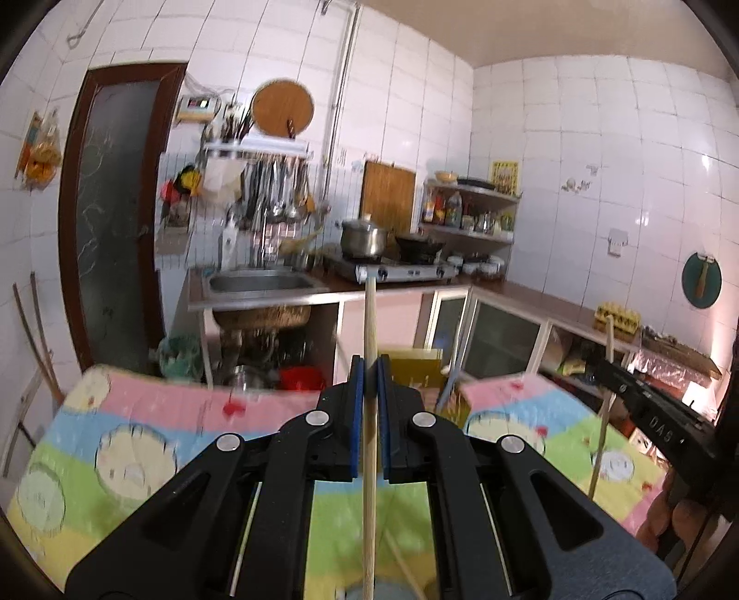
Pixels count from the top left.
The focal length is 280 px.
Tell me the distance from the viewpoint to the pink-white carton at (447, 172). I can't find the pink-white carton in this picture.
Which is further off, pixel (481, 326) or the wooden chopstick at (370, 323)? My answer is pixel (481, 326).
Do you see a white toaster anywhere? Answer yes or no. No
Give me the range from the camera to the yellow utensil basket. It's 37.2 cm away.
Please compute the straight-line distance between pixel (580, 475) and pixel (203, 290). Approximately 124.3 cm.
